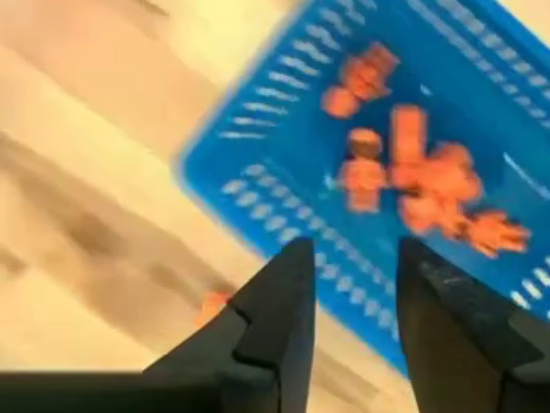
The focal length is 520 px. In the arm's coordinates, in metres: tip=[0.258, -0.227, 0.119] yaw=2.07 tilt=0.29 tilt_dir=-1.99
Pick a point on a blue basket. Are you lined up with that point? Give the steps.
Blue basket: at (448, 200)
Spot straight below the gripper: (389, 189)
Offset right in the image ≈ 0.025 m
Offset up in the image ≈ -0.003 m
Image right, in the arm's axes = (cos(yaw), sin(yaw)) = (cos(2.07), sin(2.07)) = (-0.479, 0.878)
Image up, in the arm's axes = (-sin(yaw), cos(yaw)) = (-0.878, -0.479)
Move = offset right × image right + offset up × image up = 0.025 × (-0.479, 0.878) + (-0.003) × (-0.878, -0.479) = (-0.009, 0.023) m
New position = tip + move = (0.258, -0.227) + (-0.009, 0.023) = (0.249, -0.204) m
Length of the move = √((-0.009)² + 0.023²) = 0.025 m
Lined up (within 0.02 m)? 0.025 ≥ 0.02, so no
